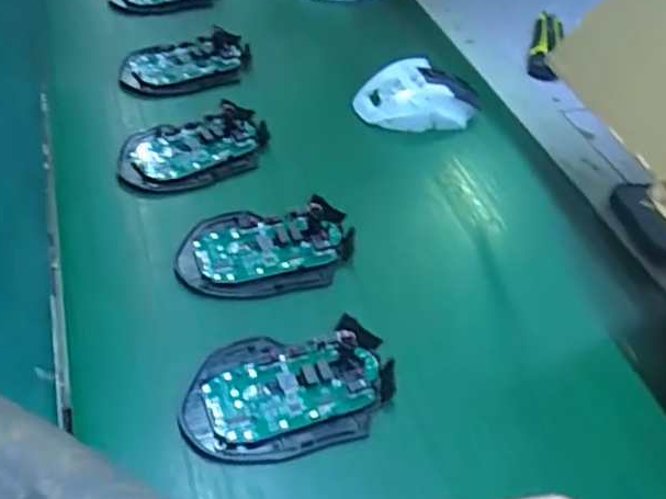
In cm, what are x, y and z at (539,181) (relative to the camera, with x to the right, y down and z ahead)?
(20.6, -6.8, 66.0)

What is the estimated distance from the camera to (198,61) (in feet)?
1.947

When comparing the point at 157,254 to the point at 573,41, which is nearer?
the point at 157,254

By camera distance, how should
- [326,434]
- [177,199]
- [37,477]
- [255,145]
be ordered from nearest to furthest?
[37,477] < [326,434] < [177,199] < [255,145]

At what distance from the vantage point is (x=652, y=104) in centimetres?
56.5

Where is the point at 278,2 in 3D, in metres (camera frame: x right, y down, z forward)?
(-0.062, -0.276, 0.736)

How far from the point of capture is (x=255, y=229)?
1.495ft

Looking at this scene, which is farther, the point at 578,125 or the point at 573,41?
the point at 578,125

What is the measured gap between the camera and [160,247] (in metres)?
0.443

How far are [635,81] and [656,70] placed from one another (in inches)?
0.73

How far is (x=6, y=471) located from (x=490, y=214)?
36.3 cm

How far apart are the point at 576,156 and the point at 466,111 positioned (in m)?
0.110

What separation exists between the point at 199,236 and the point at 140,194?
6.3cm

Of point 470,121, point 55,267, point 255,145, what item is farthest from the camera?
point 470,121

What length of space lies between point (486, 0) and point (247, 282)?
1.824ft

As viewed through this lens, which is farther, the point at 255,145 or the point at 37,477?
the point at 255,145

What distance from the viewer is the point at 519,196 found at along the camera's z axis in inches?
26.68

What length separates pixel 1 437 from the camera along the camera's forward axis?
27.0 cm

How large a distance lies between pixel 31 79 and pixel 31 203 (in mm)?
126

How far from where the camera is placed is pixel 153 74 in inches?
22.45

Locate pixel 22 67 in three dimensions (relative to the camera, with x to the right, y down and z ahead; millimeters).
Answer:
(-259, -152, 556)

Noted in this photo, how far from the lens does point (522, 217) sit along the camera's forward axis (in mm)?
697

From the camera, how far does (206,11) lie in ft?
2.234
